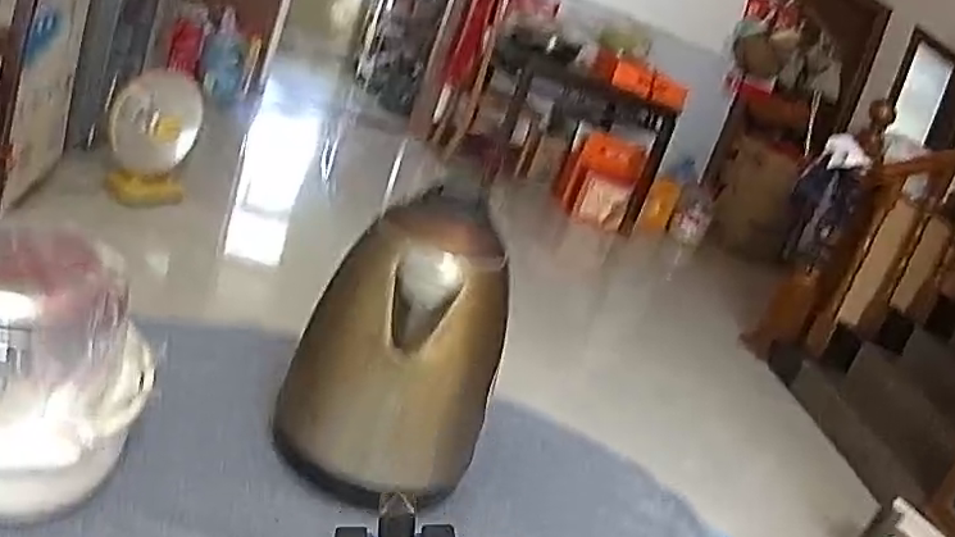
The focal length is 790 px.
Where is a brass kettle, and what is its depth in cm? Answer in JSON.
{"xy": [392, 372], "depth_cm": 54.7}
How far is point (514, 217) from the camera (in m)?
3.728
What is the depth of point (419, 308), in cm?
53.1
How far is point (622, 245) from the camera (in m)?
3.922
